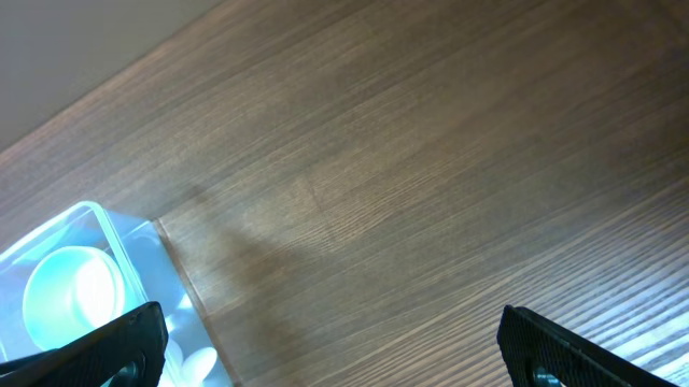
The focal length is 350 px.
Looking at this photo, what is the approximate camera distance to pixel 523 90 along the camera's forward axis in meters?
0.407

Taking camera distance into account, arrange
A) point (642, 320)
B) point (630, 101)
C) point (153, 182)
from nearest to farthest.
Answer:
point (642, 320)
point (630, 101)
point (153, 182)

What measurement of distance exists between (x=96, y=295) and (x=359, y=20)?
48.8cm

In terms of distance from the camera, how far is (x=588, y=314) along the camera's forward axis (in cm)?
35.7

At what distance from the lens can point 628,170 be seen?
374 mm

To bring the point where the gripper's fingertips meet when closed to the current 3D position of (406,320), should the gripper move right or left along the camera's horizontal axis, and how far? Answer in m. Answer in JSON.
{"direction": "right", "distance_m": 0.072}

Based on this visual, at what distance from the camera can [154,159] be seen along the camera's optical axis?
1.552 ft

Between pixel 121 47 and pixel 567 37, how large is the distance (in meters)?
0.577

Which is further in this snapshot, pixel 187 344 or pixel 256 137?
pixel 256 137

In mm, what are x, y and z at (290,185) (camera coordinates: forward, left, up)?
(435, 64, 8)

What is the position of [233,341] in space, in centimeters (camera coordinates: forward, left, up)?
(41.3, 12.9, -17.8)

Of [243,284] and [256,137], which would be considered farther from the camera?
[256,137]

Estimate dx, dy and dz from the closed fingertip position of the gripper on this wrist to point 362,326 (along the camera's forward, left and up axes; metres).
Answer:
(0.297, -0.024, -0.116)

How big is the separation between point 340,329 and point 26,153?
523 mm

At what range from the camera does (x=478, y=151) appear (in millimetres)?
404

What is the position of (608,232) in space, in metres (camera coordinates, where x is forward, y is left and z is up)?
(0.367, -0.283, -0.043)

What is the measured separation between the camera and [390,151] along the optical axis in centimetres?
42.1

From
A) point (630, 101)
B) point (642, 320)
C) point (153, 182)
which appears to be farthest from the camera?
point (153, 182)

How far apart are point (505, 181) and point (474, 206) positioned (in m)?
0.046

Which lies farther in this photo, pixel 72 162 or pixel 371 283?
pixel 72 162

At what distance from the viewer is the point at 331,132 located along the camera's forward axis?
0.438 meters

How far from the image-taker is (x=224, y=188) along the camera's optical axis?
1.471ft

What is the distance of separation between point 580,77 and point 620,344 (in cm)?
29.0

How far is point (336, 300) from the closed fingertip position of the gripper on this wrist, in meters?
0.320

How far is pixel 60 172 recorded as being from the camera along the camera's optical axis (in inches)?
19.46

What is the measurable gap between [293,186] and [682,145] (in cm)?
42.9

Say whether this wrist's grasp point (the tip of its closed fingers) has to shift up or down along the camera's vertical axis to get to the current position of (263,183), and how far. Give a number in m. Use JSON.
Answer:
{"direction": "up", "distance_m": 0.046}
